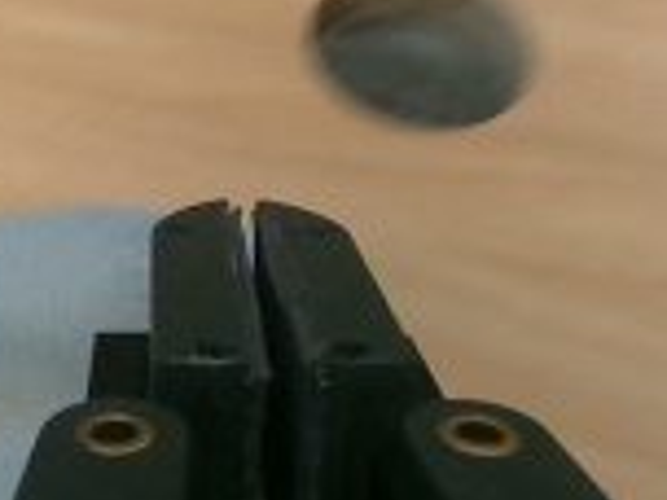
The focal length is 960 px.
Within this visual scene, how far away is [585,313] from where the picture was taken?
187mm

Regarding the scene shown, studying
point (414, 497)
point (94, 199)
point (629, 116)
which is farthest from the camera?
point (629, 116)

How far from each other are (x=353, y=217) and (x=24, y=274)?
0.067 metres

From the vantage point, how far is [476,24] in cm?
22.3

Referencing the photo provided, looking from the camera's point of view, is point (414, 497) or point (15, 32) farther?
point (15, 32)

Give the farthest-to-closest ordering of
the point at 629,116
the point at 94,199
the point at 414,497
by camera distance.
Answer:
the point at 629,116 > the point at 94,199 > the point at 414,497

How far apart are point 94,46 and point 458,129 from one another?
0.262 ft

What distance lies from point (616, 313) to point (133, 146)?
97 millimetres

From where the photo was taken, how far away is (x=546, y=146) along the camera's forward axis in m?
0.206

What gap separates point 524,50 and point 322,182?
59mm

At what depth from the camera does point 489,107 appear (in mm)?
211

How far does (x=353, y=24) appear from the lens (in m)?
0.221

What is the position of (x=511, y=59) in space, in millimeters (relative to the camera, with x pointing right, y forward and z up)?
(38, 218, 42)

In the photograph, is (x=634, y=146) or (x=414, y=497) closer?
(x=414, y=497)

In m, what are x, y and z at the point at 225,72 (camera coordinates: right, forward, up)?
(-0.023, 0.204, 0.038)

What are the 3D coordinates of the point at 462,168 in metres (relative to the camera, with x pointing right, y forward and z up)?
(0.025, 0.200, 0.017)

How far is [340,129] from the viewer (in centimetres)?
20.1

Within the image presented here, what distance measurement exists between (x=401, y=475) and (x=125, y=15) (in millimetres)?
161

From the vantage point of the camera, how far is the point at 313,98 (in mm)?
204

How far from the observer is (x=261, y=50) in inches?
8.22

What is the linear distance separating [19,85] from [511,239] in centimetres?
10.5

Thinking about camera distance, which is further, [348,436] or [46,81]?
[46,81]

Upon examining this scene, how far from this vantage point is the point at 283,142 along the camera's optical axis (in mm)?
197
